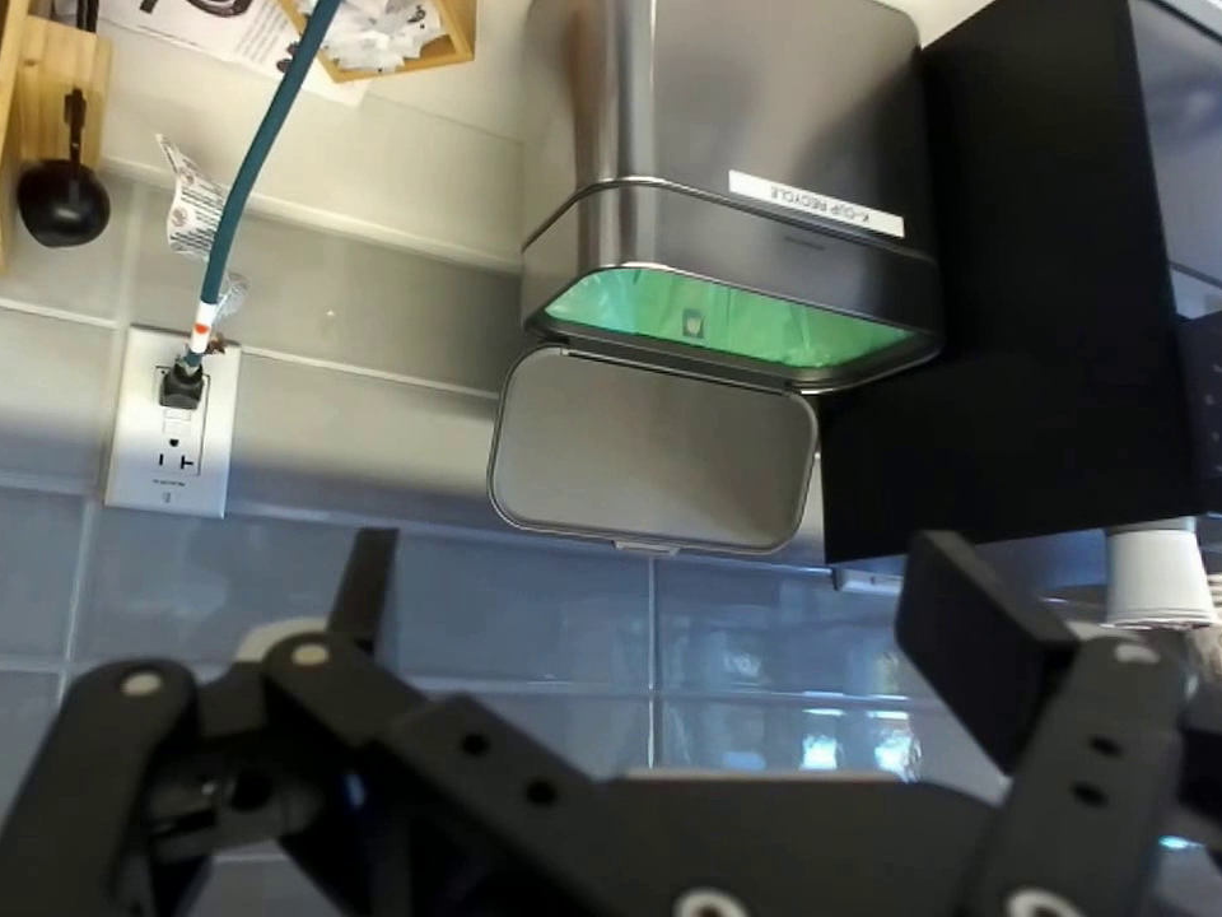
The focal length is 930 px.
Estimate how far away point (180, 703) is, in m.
0.104
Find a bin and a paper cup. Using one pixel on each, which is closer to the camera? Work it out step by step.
Bin: pixel (798, 101), depth ~ 52.6 cm
Paper cup: pixel (1157, 577), depth ~ 46.8 cm
Comparison: 46.8 < 52.6
Answer: paper cup
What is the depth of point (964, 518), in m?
0.541
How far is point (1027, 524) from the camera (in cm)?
50.4
